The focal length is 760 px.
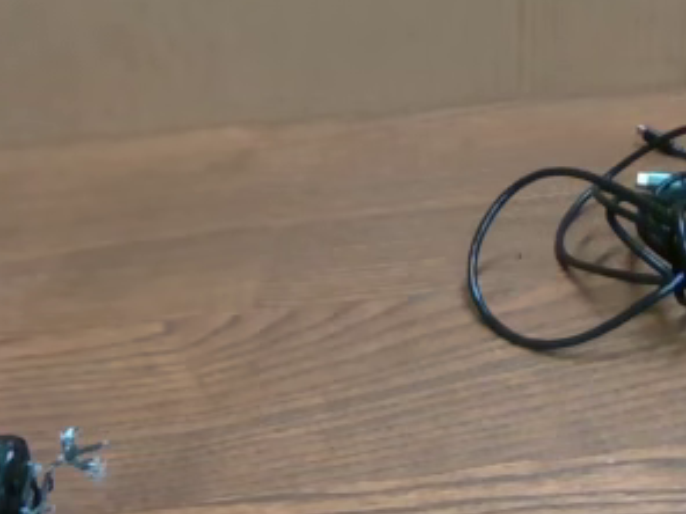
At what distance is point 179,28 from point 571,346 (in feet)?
1.28

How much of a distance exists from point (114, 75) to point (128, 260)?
0.20 m

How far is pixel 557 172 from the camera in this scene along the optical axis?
1.599 ft

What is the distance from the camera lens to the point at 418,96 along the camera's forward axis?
0.61m

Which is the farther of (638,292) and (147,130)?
(147,130)

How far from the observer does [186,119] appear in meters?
0.62

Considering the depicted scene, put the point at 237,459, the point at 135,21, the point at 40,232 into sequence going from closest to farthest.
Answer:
1. the point at 237,459
2. the point at 40,232
3. the point at 135,21

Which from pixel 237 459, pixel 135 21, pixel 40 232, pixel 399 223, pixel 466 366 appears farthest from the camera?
pixel 135 21

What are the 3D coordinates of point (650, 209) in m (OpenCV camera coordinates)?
(0.153, -0.024, 0.363)

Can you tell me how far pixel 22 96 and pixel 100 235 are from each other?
0.607 ft

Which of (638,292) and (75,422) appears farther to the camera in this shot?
(638,292)

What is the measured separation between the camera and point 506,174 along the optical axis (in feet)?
1.66

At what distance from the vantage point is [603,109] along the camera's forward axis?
1.907 feet

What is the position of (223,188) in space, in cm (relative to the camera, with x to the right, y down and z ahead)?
(-8.1, -4.8, 53.0)

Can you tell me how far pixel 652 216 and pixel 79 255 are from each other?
33.3 centimetres

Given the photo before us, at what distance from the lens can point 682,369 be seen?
1.100ft

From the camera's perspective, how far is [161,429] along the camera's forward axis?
0.34 meters

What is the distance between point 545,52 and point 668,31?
104 millimetres

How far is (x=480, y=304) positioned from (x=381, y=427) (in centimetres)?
9.2

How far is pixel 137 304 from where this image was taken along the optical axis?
1.396ft

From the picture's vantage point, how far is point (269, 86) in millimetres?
606

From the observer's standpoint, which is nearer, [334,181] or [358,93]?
[334,181]

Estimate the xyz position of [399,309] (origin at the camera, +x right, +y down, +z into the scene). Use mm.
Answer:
(30, 27, 397)
